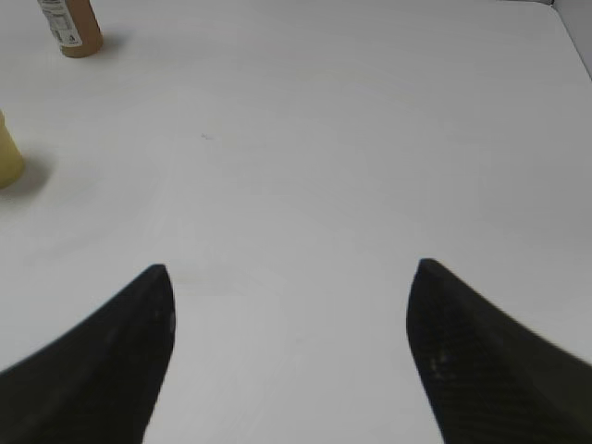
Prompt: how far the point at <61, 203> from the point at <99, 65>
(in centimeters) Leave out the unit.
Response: 20

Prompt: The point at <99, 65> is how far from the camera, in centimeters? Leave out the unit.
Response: 53

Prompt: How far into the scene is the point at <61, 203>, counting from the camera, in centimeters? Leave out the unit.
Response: 40

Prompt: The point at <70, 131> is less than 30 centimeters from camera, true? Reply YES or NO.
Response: NO

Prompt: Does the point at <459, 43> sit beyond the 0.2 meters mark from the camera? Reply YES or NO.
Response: YES

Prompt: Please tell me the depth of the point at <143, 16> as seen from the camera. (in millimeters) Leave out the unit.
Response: 588

